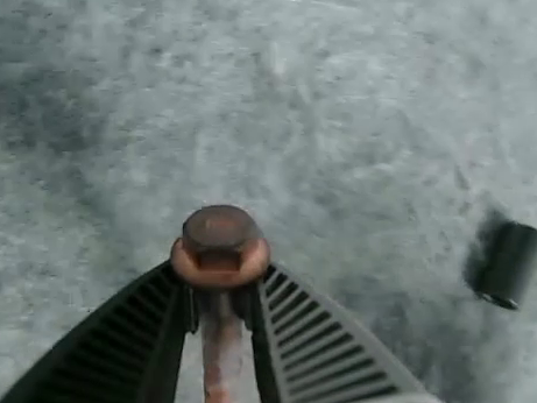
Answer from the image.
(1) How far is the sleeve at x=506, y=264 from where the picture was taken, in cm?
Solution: The camera is 21.9 centimetres from the sleeve at x=506, y=264.
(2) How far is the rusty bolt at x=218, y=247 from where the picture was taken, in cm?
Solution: The camera is 11.2 centimetres from the rusty bolt at x=218, y=247.
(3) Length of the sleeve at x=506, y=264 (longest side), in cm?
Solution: Roughly 3.6 centimetres.
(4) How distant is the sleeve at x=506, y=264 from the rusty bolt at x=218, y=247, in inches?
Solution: I'd say 6.2 inches.
